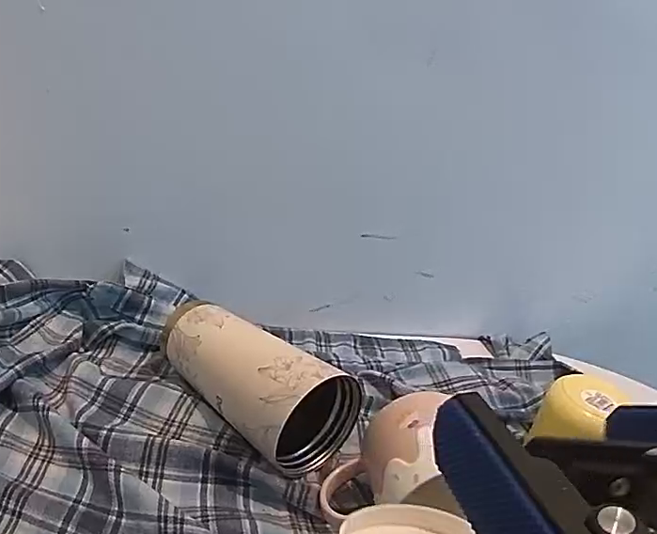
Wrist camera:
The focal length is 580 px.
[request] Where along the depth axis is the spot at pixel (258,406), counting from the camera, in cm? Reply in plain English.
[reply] From the lens, the spot at pixel (258,406) is about 38.8 cm away.
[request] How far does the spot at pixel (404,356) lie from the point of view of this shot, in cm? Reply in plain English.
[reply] In camera coordinates, the spot at pixel (404,356) has a depth of 61.9 cm.
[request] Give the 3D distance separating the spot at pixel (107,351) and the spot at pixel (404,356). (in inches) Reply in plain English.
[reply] The distance of the spot at pixel (107,351) from the spot at pixel (404,356) is about 12.2 in.
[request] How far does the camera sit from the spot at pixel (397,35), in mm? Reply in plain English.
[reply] Relative to the camera, the spot at pixel (397,35) sits at a depth of 542 mm.
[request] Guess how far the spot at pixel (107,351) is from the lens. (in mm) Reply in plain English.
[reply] The distance from the camera to the spot at pixel (107,351) is 490 mm.
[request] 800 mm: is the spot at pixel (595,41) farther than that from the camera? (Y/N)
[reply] N.
